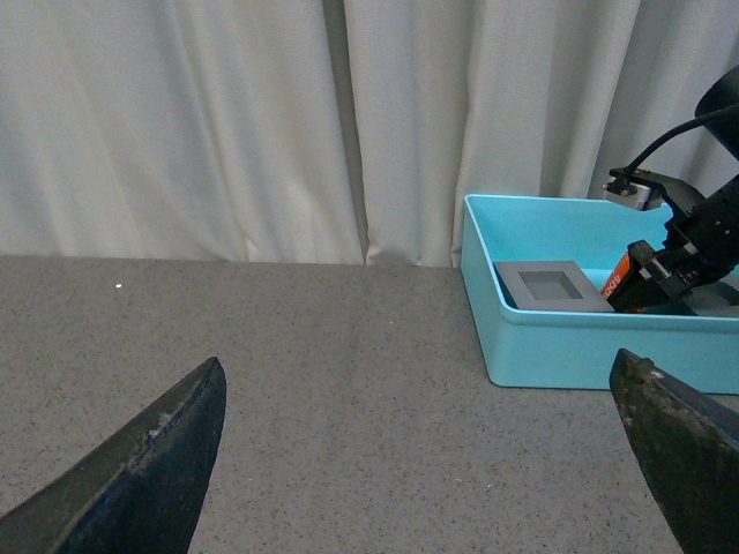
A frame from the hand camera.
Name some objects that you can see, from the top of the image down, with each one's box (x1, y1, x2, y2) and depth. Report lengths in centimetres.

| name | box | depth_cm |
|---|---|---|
| white curtain | [0, 0, 739, 265] | 54.3 |
| light blue bin | [462, 195, 739, 394] | 41.5 |
| gray box | [494, 261, 613, 313] | 47.2 |

